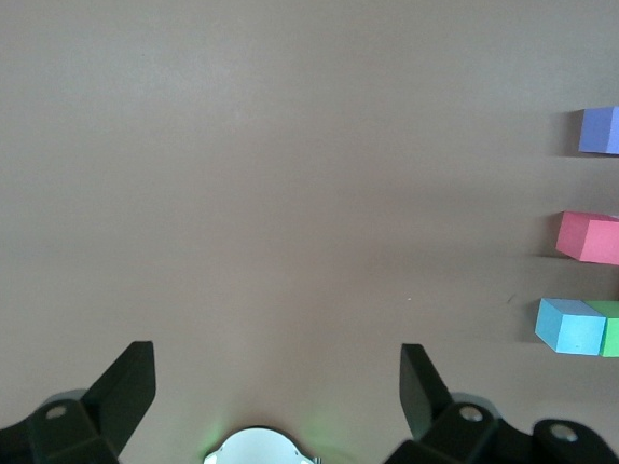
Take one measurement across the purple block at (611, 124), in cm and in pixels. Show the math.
Real size: about 5.9 cm
Endpoints: (611, 107), (611, 153)
Apparent size = 153 - 107 = 46 px
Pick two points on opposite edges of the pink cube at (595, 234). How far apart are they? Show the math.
Real size: about 6.5 cm
Endpoints: (591, 261), (599, 215)
Apparent size = sqrt((599 - 591)^2 + (261 - 215)^2) = 47 px
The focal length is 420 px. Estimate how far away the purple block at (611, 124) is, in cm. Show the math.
Distance = focal length * real size / apparent size = 420 * 5.9 / 46 = 53.9 cm
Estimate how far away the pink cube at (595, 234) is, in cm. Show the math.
Distance = focal length * real size / apparent size = 420 * 6.5 / 47 = 58.1 cm
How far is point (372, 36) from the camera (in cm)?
57.2
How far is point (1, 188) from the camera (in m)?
0.629
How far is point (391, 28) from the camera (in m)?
0.569
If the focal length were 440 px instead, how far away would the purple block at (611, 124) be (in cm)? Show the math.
Distance = focal length * real size / apparent size = 440 * 5.9 / 46 = 56.4 cm
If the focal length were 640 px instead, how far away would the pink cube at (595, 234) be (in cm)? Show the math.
Distance = focal length * real size / apparent size = 640 * 6.5 / 47 = 88.5 cm
